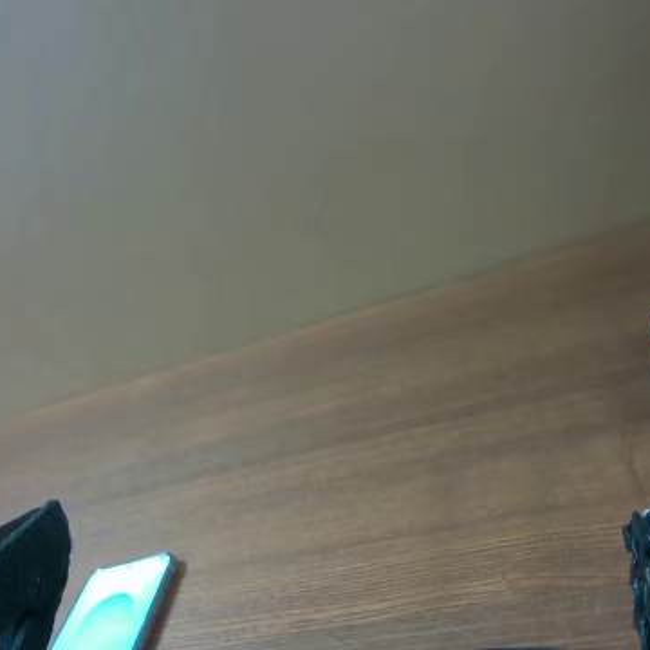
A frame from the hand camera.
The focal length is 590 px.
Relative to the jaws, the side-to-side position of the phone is 146 millimeters to the left.
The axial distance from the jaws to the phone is 198 millimeters.
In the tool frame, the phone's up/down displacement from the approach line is 240 millimeters down.
